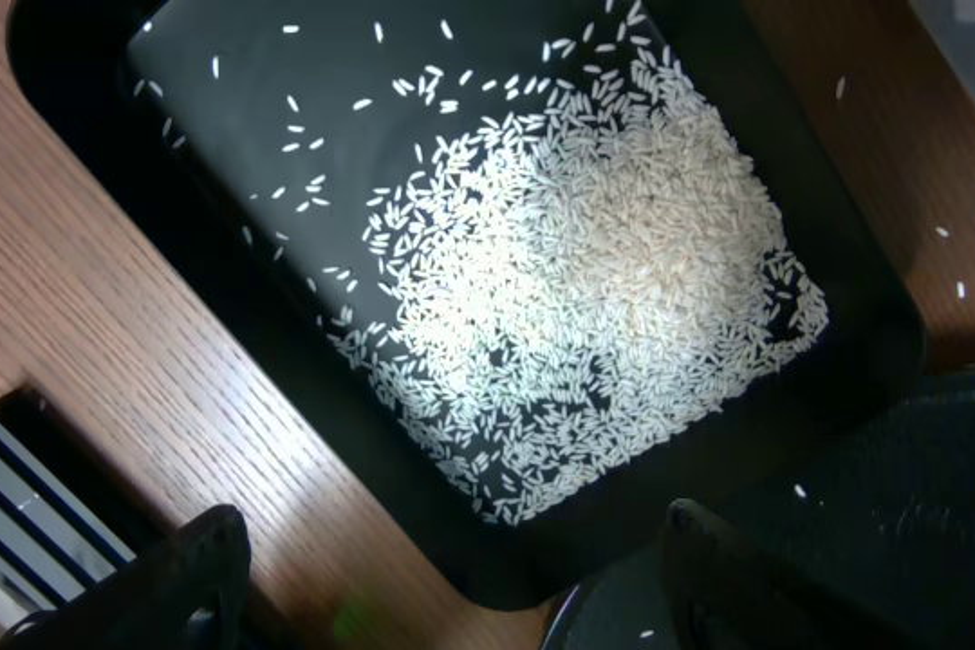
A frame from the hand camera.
the shallow black rectangular tray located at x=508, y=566 offset above or below gripper aim (wrist camera)	127 mm down
required lateral move for the shallow black rectangular tray	right
the shallow black rectangular tray distance along gripper axis	107 mm
